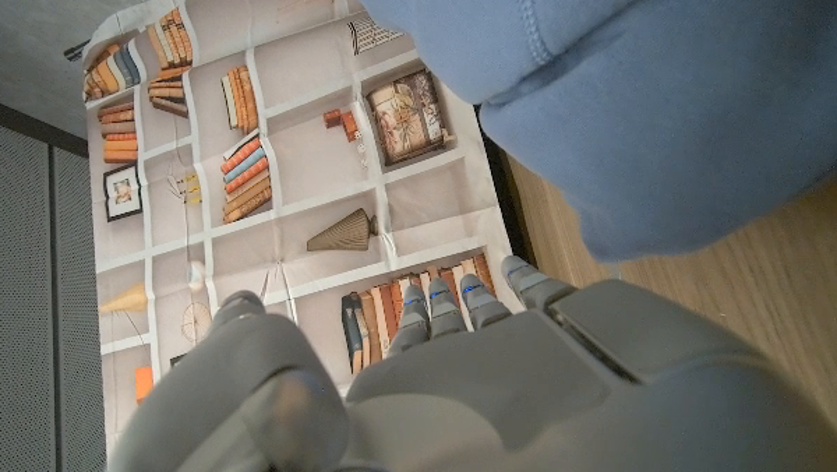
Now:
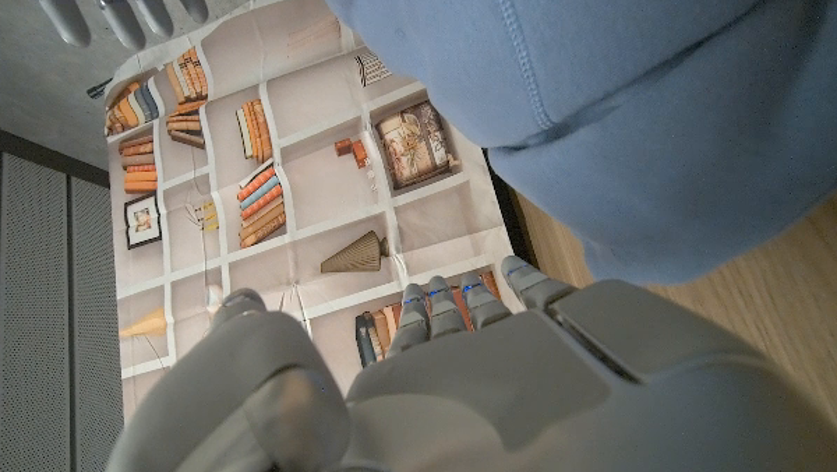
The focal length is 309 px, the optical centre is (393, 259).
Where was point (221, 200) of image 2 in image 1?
[204, 172]
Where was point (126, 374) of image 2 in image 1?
[105, 351]
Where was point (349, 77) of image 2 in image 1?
[340, 44]
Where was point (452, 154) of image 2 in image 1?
[447, 128]
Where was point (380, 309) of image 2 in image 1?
[367, 289]
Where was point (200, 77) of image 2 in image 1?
[184, 41]
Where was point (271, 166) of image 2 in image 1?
[256, 138]
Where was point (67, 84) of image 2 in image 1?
[43, 45]
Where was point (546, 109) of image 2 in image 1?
[542, 35]
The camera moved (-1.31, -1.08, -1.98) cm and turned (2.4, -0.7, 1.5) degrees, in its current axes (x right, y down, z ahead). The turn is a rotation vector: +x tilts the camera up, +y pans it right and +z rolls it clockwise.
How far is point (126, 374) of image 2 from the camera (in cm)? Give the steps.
Same point in image 1: (105, 351)
Lens distortion: small, but non-square pixels can throw off triangulation
Depth by eye ≈ 64.1 cm
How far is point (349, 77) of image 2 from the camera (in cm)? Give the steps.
Same point in image 1: (340, 44)
Lens distortion: small, but non-square pixels can throw off triangulation
Depth by eye ≈ 62.8 cm
